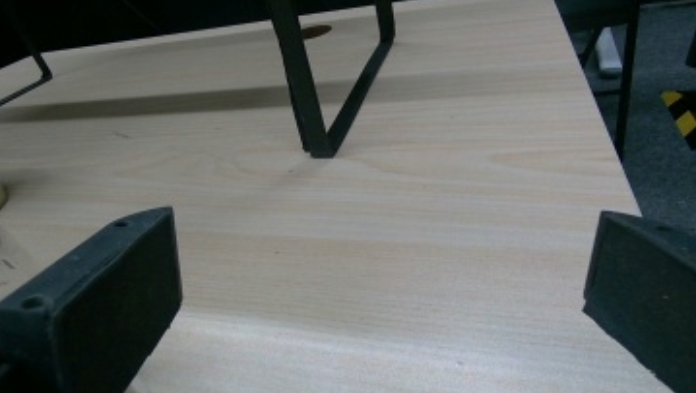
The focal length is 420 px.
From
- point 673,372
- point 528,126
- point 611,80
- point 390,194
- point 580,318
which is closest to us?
point 673,372

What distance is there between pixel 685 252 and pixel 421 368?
3.47 inches

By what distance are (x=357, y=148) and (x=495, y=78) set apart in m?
0.117

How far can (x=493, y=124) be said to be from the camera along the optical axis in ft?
0.804

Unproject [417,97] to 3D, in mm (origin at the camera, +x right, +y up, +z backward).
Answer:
(48, 68, -291)

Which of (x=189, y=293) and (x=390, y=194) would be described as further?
(x=390, y=194)

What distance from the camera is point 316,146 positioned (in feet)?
0.799

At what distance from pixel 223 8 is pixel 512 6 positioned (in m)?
1.575

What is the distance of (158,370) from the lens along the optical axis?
0.506ft

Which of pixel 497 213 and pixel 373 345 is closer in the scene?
pixel 373 345

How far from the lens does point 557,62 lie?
293 millimetres

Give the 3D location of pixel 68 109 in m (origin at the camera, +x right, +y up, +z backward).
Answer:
(-0.287, 0.090, -0.425)

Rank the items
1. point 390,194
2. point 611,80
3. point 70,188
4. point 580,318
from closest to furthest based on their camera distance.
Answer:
1. point 580,318
2. point 390,194
3. point 70,188
4. point 611,80

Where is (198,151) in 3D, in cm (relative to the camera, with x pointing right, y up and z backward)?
(-10.3, 3.1, -28.9)

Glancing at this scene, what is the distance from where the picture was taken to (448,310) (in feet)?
0.497

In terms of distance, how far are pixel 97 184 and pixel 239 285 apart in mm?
163

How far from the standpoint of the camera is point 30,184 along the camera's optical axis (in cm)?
30.0

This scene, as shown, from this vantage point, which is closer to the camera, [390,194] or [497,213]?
[497,213]

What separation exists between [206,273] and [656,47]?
200.2cm

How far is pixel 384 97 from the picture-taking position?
0.987 ft

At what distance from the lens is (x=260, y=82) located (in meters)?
0.377

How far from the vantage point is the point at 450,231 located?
183 mm

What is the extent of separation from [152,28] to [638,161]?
5.786 feet
